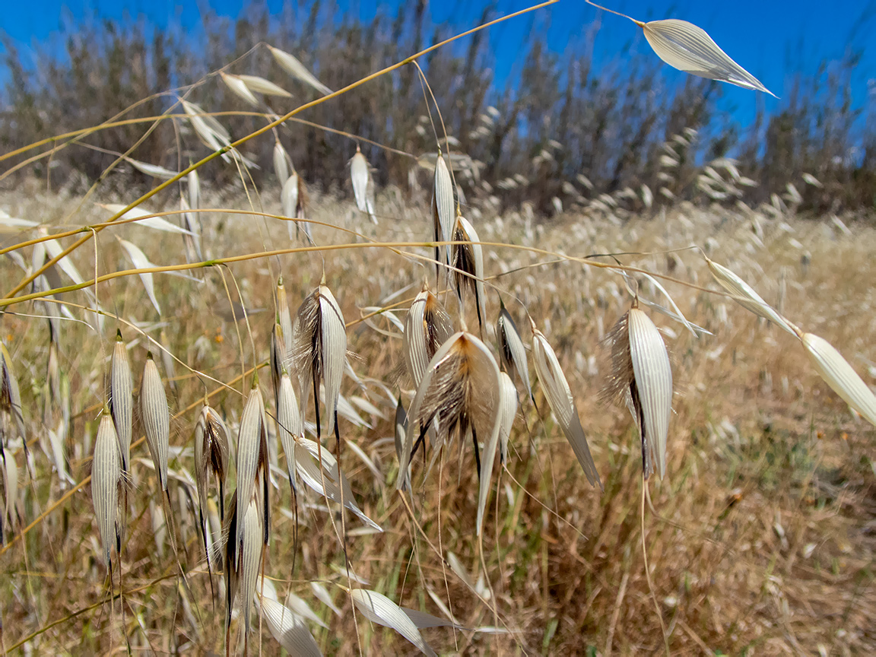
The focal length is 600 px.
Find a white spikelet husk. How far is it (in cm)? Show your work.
Pixel: (459, 403)
Endpoints: (461, 331), (478, 534)
Apparent size = √((478 - 461)² + (534 - 331)²) = 204 px
True size ≈ 2.5 cm
Distance = focal length × true size / apparent size = 600 × 2.5 / 204 = 7.4 cm
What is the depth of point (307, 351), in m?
0.084
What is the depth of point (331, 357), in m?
0.078
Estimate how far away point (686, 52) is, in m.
0.082
